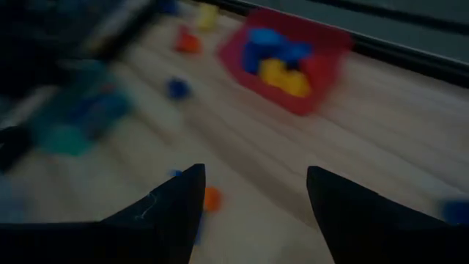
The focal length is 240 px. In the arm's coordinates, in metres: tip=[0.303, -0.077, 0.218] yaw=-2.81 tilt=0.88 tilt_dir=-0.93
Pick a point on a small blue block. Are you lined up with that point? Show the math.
Small blue block: pixel (178, 87)
Going straight down, the gripper lands at: (307, 224)
Gap right in the picture ≈ -0.205 m
Gap up in the picture ≈ 0.248 m
Picture right, in the arm's axes = (cos(yaw), sin(yaw)) = (cos(-2.81), sin(-2.81)) = (-0.946, -0.326)
Picture up, in the arm's axes = (-sin(yaw), cos(yaw)) = (0.326, -0.946)
Move = gap right × picture right + gap up × picture up = -0.205 × (-0.946, -0.326) + 0.248 × (0.326, -0.946) = (0.275, -0.168) m
Target = tip + move = (0.303, -0.077) + (0.275, -0.168) = (0.578, -0.245) m
Distance to move = √(0.275² + (-0.168)²) = 0.322 m
Lined up (within 0.02 m)? 0.322 ≥ 0.02, so no
